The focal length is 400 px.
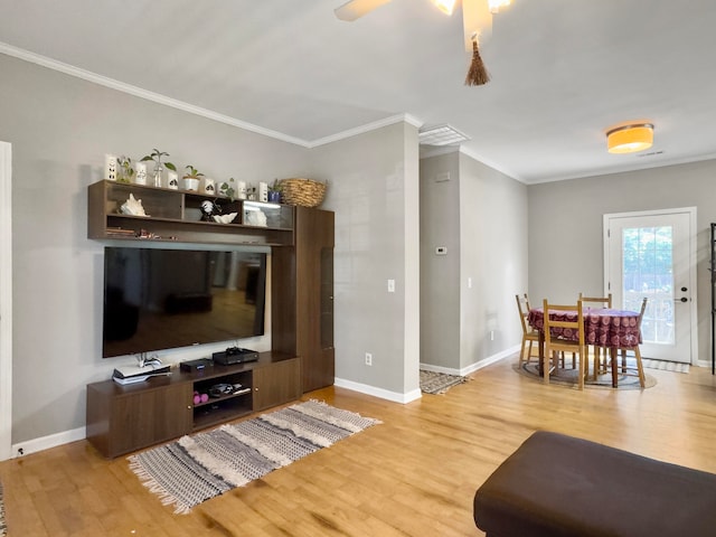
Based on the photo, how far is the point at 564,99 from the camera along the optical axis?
11.3ft

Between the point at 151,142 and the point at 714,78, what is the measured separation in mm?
4514

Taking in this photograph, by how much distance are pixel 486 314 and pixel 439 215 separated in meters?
1.52

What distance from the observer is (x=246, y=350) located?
3.66 meters

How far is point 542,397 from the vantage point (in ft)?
12.9

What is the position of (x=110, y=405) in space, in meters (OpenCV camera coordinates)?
(-1.64, 0.91, 2.62)

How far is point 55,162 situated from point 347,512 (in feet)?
9.89

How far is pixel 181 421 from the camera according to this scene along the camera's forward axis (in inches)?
116

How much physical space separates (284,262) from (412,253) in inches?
51.0

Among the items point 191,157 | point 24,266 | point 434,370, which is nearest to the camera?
point 24,266

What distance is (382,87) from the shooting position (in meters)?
3.21

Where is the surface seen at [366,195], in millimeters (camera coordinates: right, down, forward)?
(87, -758, 4094)

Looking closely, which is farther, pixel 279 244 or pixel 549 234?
pixel 549 234

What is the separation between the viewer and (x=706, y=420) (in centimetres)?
332

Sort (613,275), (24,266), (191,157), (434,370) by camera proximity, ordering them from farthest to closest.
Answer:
(613,275) > (434,370) > (191,157) > (24,266)

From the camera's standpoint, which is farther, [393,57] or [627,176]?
[627,176]

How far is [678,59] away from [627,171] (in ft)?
11.0

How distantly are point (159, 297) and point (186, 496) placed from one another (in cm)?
154

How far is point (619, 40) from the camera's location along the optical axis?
2.54 m

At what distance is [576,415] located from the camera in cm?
345

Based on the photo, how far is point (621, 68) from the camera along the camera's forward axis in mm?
2908

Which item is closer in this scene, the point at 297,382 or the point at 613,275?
the point at 297,382

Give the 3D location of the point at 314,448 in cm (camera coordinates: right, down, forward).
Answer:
(-30, 127, 280)
